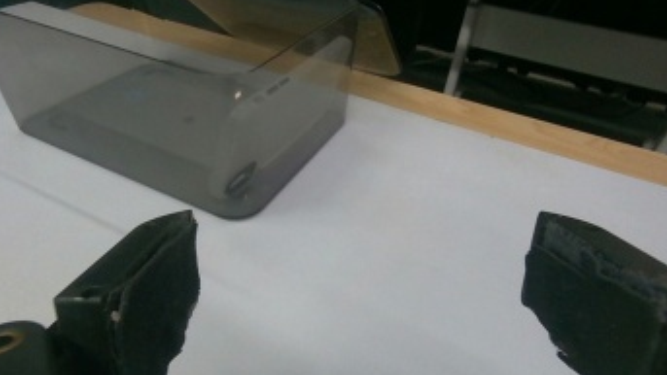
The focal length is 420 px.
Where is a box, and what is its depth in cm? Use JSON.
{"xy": [191, 98], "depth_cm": 21.9}
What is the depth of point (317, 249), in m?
0.255
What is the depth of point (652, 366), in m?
0.065
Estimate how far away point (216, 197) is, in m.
0.259
